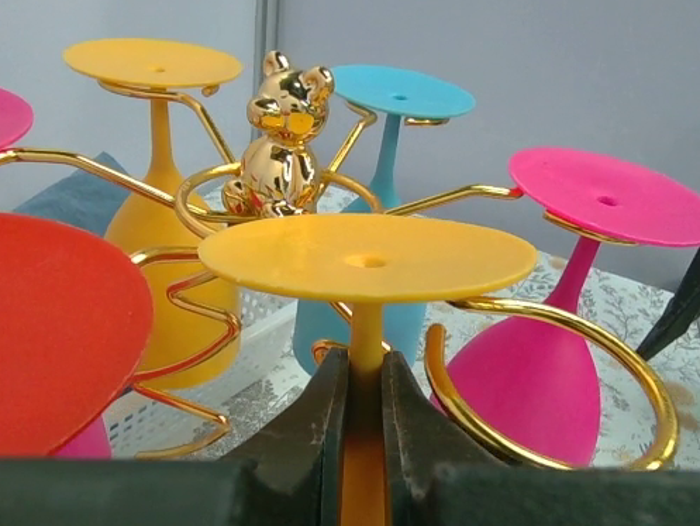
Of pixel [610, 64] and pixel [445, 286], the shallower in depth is pixel [445, 286].
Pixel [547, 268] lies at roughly 771 millimeters from the camera.
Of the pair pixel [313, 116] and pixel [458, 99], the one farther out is pixel [458, 99].
